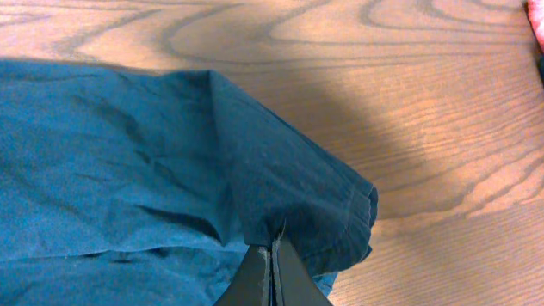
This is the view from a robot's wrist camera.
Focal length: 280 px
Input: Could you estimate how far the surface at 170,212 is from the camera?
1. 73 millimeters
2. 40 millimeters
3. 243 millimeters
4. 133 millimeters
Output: 3
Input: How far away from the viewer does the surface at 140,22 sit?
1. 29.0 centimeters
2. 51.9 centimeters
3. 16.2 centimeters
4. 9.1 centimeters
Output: 1
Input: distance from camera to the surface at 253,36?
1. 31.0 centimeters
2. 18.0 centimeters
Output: 1
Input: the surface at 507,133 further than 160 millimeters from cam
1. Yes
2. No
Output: 1
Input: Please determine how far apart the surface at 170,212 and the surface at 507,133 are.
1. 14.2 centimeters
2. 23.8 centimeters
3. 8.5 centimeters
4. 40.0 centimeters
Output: 4
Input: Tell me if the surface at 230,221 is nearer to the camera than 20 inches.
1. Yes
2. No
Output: 1
